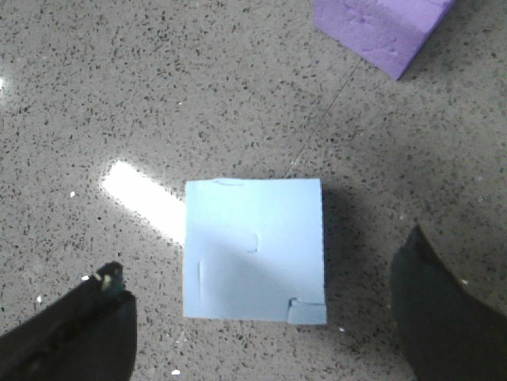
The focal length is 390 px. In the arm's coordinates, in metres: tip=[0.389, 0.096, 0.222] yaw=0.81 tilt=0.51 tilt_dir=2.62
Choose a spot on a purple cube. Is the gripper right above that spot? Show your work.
Purple cube: pixel (386, 31)
Going straight down, the gripper lands at: (275, 271)
Offset right in the image ~ 0.054 m
Offset up in the image ~ 0.110 m
Image right, in the arm's axes = (cos(yaw), sin(yaw)) = (cos(0.81), sin(0.81)) = (0.689, 0.724)
Image up, in the arm's axes = (-sin(yaw), cos(yaw)) = (-0.724, 0.689)
Move = offset right * image right + offset up * image up = 0.054 * (0.689, 0.724) + 0.110 * (-0.724, 0.689) = (-0.042, 0.115) m
New position = tip + move = (0.389, 0.096) + (-0.042, 0.115) = (0.347, 0.211) m
Distance to move = sqrt((-0.042)**2 + 0.115**2) = 0.122 m
Lined up (within 0.02 m)? 0.122 >= 0.02, so no
